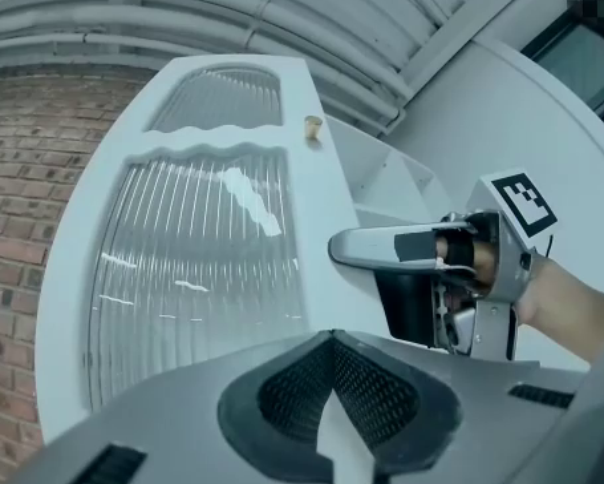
Which is farther from the spot the photo was taken from, the spot at (410, 204) or the spot at (483, 142)? Answer in a sentence.
The spot at (483, 142), it's more distant.

How far is the spot at (479, 331) from where the picture was taken, in centimeters? Tell me briefly.
10.2 cm from the camera.

Compute the depth of the spot at (398, 59) in camera coordinates. Use centimeters. Tell me briefly.
102.5 cm or so.

